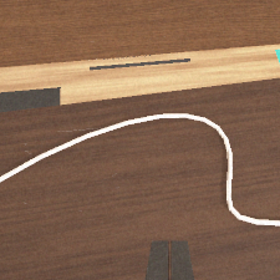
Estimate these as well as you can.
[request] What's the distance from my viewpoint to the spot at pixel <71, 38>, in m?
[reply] 1.417
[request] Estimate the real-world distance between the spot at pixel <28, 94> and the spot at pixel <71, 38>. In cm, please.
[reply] 124.6
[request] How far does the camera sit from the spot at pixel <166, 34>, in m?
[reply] 1.398
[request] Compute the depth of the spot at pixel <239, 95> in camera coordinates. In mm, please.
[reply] 251
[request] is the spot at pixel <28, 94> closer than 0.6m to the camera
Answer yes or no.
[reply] yes
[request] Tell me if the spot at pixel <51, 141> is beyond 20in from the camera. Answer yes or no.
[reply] no
